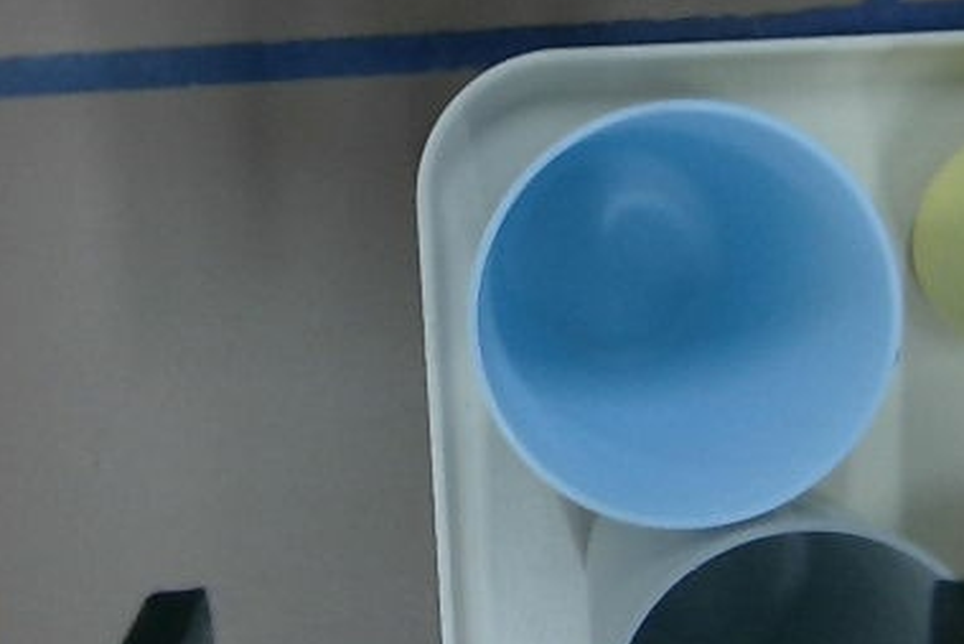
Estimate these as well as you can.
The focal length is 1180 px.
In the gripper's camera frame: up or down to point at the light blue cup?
up
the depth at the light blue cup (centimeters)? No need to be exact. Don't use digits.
twenty-eight centimetres
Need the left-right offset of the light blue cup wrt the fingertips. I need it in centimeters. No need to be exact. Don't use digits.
right by four centimetres
